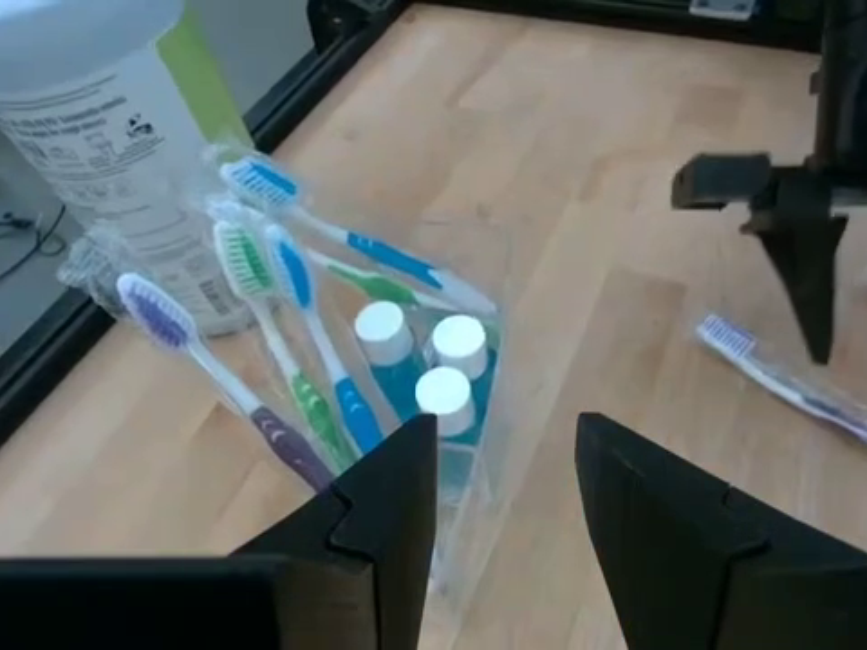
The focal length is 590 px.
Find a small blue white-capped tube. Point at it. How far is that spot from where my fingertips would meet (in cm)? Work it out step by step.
Where the fingertips would meet: pixel (503, 432), depth ≈ 11.0 cm
Small blue white-capped tube: pixel (441, 387), depth ≈ 23.4 cm
Ahead = object depth − fingertip depth = 23.4 − 11.0 = 12.4 cm
Right of the fingertips ≈ -1.3 cm
Down from the fingertips ≈ 0.4 cm
Straight-line distance = √(ahead² + right² + down²) = √(12.4² + (-1.3)² + 0.4²) = 12.5 cm
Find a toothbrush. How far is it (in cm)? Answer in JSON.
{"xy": [161, 316], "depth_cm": 19.8}
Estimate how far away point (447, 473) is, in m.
0.242
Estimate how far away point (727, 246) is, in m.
0.379
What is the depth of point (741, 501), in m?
0.071
